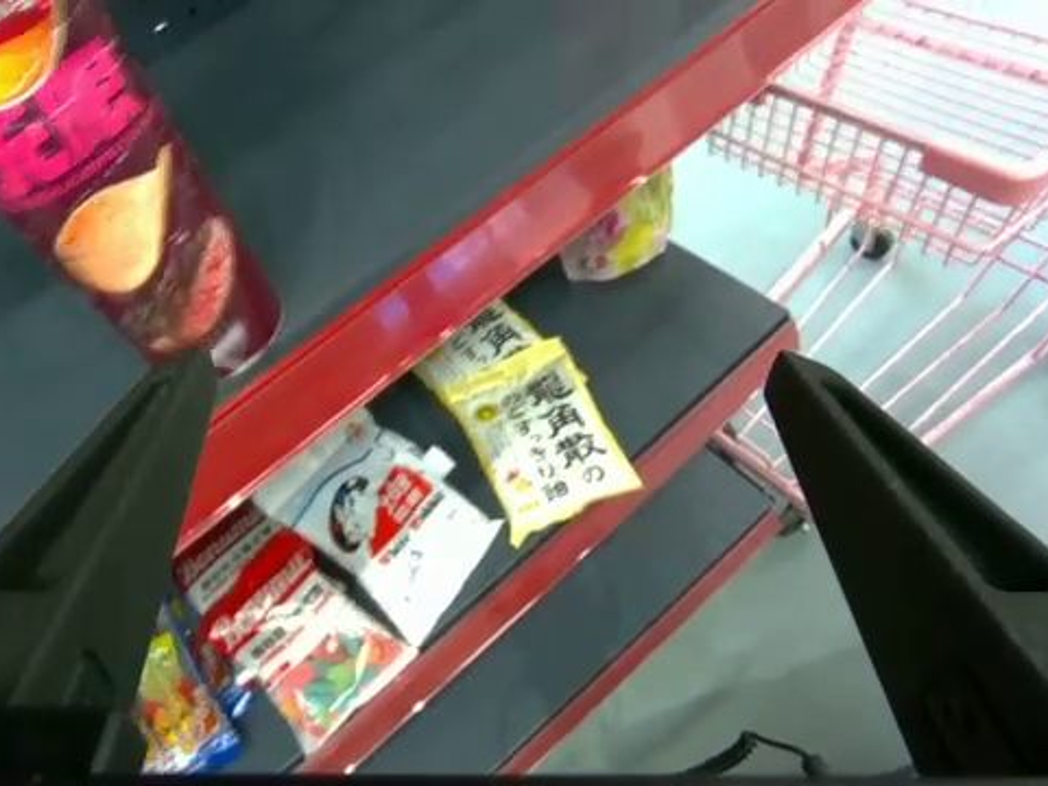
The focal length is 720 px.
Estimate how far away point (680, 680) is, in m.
1.05
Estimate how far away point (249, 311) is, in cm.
29.3
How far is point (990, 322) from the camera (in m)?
1.20
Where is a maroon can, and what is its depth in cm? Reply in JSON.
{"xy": [9, 75], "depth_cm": 19.6}
